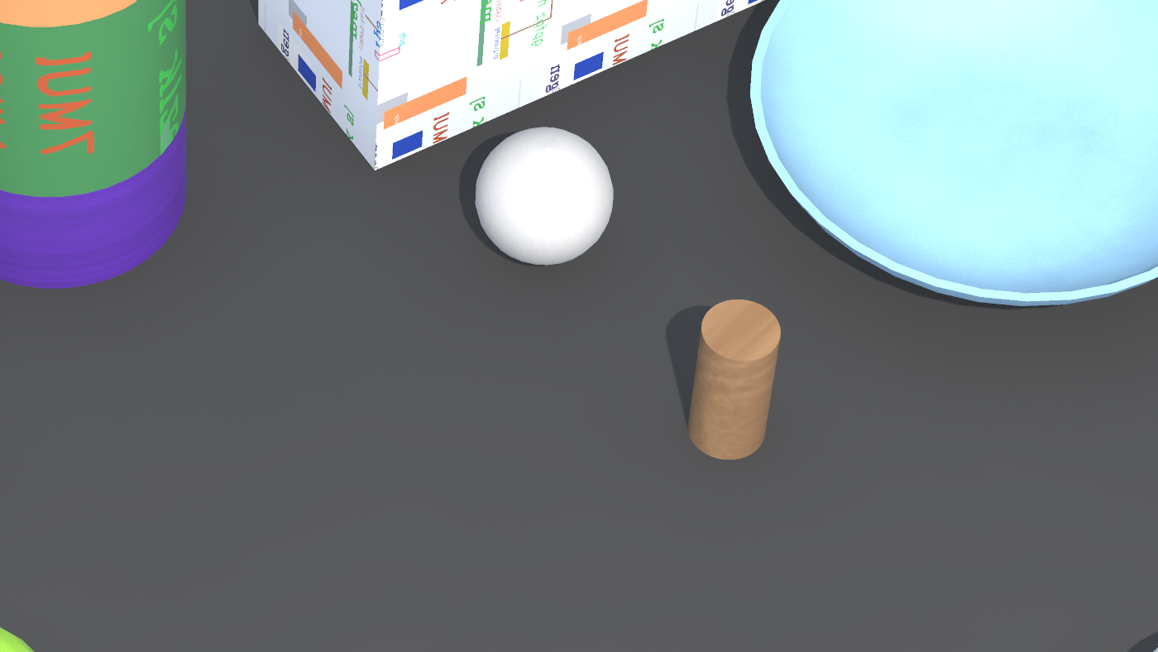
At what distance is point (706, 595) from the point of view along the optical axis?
1190 mm

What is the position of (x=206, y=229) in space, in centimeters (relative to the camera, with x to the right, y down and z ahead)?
(-10.8, -2.8, 126.2)

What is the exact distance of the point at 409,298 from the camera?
125.0 cm

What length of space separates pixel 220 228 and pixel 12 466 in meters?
0.104

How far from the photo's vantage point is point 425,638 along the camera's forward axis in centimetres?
117.5

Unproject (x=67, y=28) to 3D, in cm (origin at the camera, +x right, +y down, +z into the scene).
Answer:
(-13.7, -8.0, 116.1)

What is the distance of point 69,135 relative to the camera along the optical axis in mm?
1194

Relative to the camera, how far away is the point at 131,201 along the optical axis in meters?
1.228

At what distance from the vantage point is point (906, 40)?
1316 mm

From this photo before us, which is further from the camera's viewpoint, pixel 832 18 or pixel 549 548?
pixel 832 18

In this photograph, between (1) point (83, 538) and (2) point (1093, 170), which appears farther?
(2) point (1093, 170)

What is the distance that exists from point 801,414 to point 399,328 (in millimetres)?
118

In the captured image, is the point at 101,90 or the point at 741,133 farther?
the point at 741,133

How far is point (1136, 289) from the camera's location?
127.0 cm

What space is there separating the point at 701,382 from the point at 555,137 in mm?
89

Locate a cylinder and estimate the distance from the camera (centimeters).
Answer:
[734, 379], 119.2 centimeters

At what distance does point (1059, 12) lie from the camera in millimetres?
1320

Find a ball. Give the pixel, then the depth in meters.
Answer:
[544, 195], 1.232 meters

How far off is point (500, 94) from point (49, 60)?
168 mm
